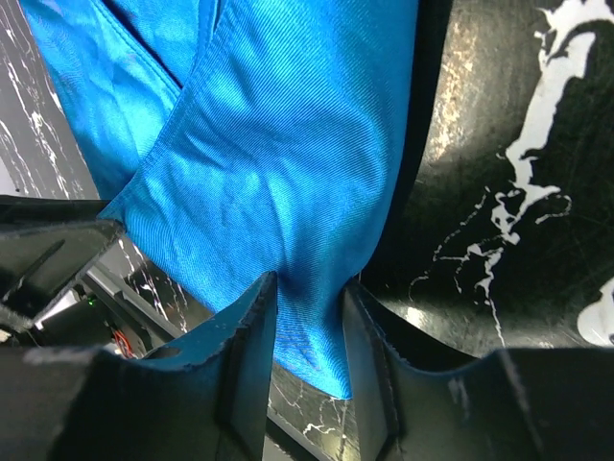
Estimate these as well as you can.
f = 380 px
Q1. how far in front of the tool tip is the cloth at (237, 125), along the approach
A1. about 3.6 cm

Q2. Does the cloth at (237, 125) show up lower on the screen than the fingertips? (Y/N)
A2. N

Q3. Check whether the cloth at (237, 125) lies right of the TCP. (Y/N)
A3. N

